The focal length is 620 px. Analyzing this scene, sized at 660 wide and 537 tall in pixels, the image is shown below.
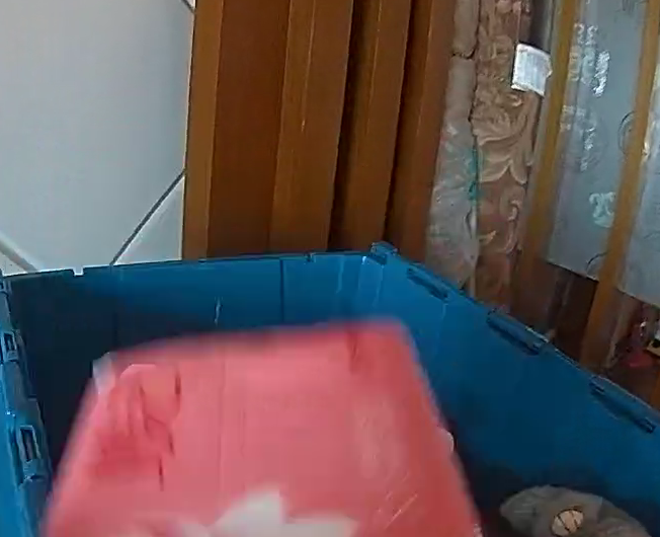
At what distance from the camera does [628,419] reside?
39.1 cm

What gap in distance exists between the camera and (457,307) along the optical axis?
54.6cm

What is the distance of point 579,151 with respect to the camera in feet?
4.577

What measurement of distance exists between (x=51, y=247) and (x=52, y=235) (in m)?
0.017

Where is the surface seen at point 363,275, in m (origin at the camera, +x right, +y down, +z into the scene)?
(0.035, 0.006, 0.651)

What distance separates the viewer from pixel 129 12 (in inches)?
29.26

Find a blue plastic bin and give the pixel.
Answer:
[187, 291]

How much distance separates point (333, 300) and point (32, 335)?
0.997ft

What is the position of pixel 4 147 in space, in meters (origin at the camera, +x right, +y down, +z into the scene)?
(-0.381, -0.160, 0.668)

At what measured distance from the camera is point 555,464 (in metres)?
0.437

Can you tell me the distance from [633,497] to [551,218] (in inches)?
46.05

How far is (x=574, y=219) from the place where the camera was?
1435 millimetres

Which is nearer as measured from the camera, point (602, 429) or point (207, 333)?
point (602, 429)

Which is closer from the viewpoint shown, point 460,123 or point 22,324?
point 22,324

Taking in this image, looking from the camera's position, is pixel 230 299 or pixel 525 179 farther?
pixel 525 179

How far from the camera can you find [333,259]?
25.23 inches

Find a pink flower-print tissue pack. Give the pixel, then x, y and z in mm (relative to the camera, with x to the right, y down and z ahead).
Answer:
(248, 448), at (-16, 35, 119)

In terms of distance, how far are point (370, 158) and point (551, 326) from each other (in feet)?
2.905

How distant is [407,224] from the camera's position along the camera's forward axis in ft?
3.596
